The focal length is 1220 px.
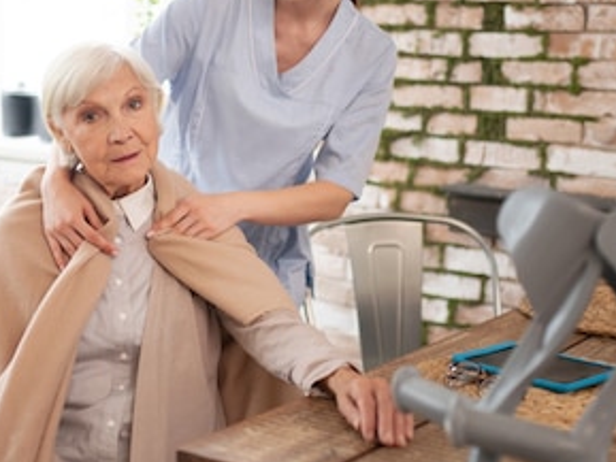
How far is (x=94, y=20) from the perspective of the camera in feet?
14.1

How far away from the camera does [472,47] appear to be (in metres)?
3.25

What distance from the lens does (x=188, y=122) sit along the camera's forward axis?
7.68 feet

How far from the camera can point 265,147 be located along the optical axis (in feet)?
7.49

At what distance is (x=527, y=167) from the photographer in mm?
3224

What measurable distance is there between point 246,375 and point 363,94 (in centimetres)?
65

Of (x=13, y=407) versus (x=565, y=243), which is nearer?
(x=565, y=243)

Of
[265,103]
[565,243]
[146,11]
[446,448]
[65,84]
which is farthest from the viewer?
[146,11]

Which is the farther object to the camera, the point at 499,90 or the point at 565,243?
the point at 499,90

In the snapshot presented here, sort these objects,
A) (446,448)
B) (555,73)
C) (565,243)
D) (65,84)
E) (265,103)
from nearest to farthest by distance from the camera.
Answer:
1. (565,243)
2. (446,448)
3. (65,84)
4. (265,103)
5. (555,73)

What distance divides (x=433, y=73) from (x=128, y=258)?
5.34ft

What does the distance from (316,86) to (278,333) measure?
0.62 meters

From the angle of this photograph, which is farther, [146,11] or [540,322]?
[146,11]

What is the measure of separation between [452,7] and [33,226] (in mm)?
1729

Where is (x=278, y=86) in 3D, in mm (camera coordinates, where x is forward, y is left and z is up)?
(2259, 56, 269)

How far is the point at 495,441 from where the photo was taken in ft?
3.41

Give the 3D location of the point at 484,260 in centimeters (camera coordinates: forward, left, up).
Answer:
(328, -47, -8)

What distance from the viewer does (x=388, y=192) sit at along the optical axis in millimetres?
3394

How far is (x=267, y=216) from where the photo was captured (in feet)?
6.84

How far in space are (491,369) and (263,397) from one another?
37 cm

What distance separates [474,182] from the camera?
3.29m

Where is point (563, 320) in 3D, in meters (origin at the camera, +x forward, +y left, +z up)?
(1.02, -0.21, -0.07)

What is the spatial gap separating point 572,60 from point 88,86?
5.47ft
